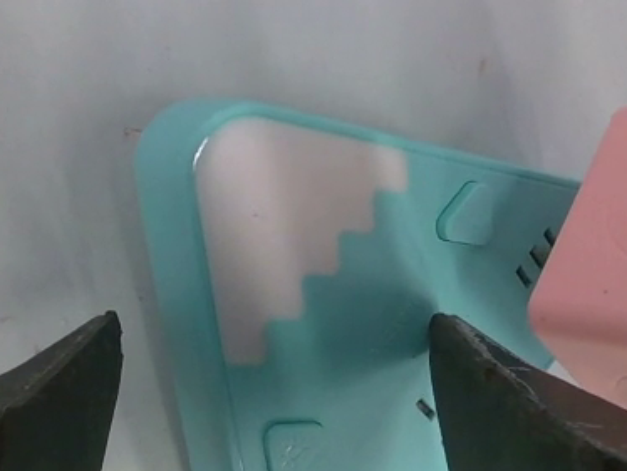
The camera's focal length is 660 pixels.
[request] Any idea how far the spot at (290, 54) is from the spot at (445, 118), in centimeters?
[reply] around 5.1 cm
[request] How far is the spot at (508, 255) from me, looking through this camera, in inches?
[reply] around 6.3 in
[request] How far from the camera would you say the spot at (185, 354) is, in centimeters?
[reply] around 14.3 cm
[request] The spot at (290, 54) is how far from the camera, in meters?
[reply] around 0.178 m
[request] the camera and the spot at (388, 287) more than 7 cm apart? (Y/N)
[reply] Y
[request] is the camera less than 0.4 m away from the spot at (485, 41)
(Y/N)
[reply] Y
